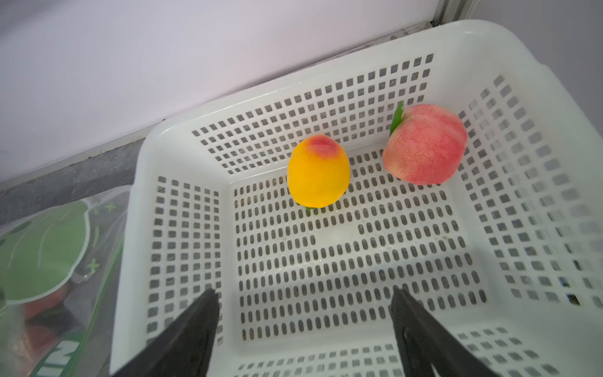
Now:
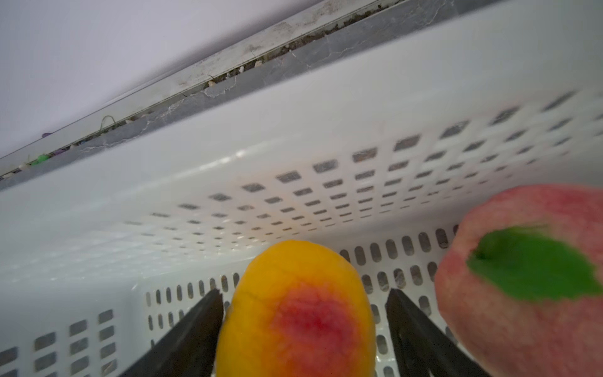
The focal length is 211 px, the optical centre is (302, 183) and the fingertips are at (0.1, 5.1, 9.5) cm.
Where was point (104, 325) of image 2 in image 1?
[215, 197]
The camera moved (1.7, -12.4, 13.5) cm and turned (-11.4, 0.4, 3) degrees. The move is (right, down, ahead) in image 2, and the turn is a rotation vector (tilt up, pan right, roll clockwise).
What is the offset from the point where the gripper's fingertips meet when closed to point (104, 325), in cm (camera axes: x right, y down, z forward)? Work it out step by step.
Match in image 1: (215, 197)
Lens distortion: small
Without the rotation = (215, 197) rotated by (11.4, -0.4, -3) degrees = (213, 159)
Parallax in y = 159 - 325 = -166 px
Pixels from centre = 159 - 183 = -24 px
Depth = (focal length * move down - pixels from centre * move ahead) / parallax = (211 * (-12.4) - (-24) * 13.5) / (-166) = (-2616.4 - (-324)) / (-166) = -2292.4 / (-166) = 13.8 cm
Right of the camera ~ -13.0 cm
Down from the camera ~ 8.6 cm
From the fingertips = (right, down, depth) - fingertips = (-13.0, 8.6, 13.8) - (0.1, 5.1, 9.5) = (-13.1, 3.5, 4.3) cm
Between the fingers? no
